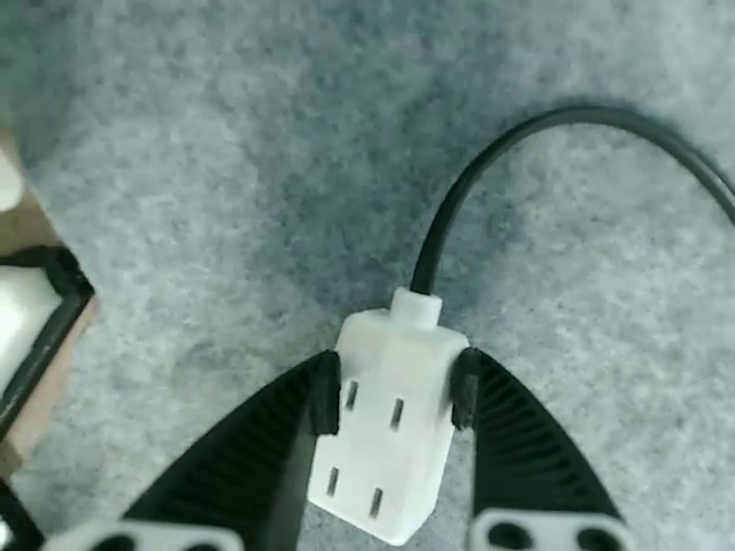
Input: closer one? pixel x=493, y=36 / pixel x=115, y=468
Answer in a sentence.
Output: Pixel x=493, y=36 is closer to the camera.
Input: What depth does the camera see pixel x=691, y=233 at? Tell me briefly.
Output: About 0.119 m from the camera.
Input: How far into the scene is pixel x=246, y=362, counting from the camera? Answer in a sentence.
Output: The depth is 0.125 m.
